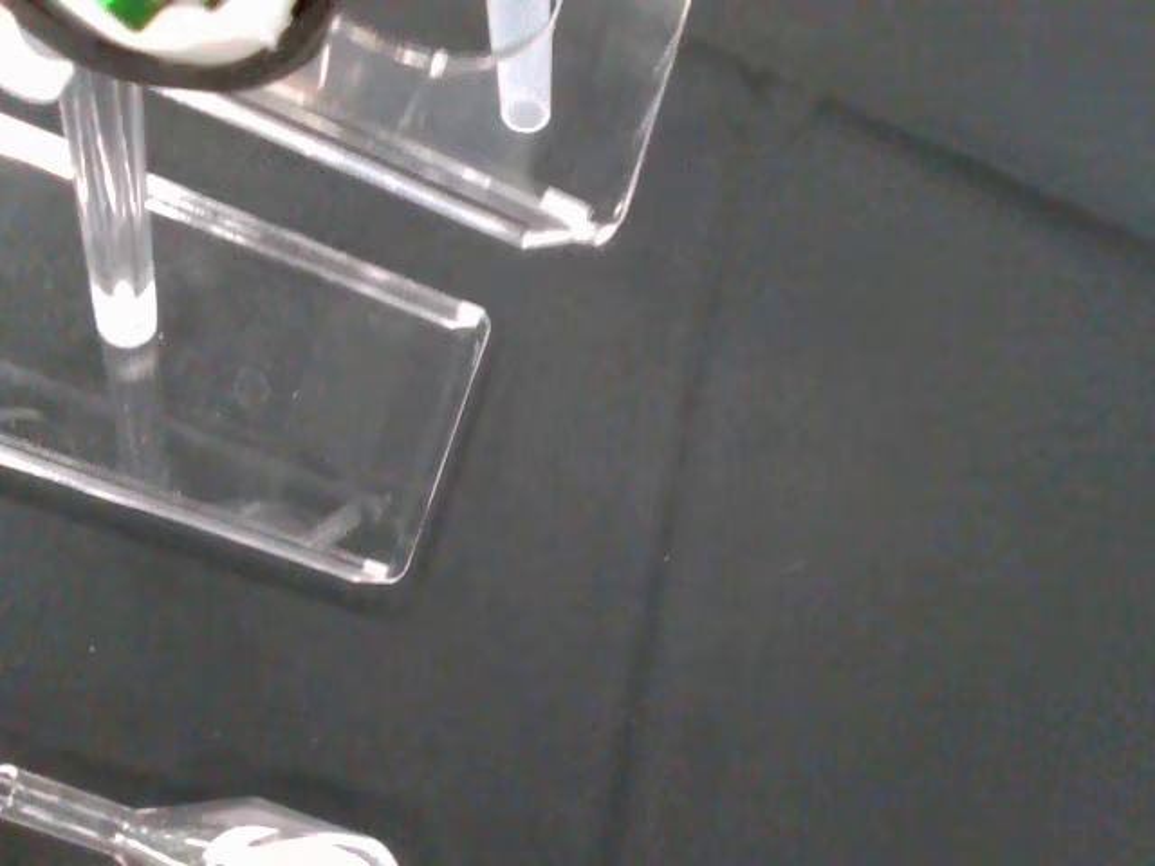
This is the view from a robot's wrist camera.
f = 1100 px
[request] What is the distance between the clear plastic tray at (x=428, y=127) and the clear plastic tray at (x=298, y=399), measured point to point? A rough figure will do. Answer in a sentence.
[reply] In the real scene, the clear plastic tray at (x=428, y=127) and the clear plastic tray at (x=298, y=399) are separated by 187 millimetres, point to point.
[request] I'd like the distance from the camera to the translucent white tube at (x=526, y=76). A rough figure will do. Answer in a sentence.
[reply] By my estimate, the translucent white tube at (x=526, y=76) is 177 millimetres from the camera.
